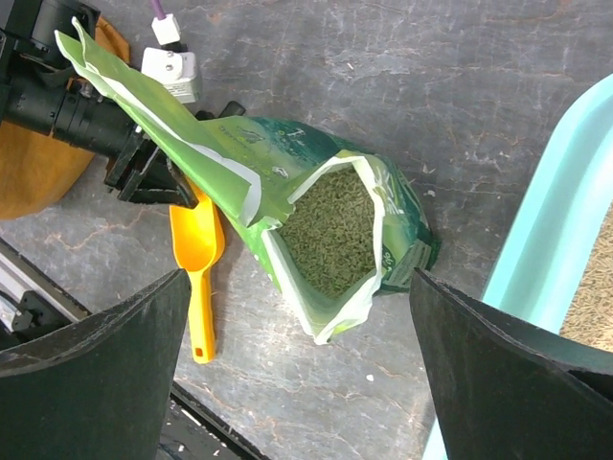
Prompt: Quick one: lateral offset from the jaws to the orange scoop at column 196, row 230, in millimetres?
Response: Should be 124 millimetres to the left.

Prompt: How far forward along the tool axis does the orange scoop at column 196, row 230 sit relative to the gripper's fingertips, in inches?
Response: The orange scoop at column 196, row 230 is 9.2 inches ahead.

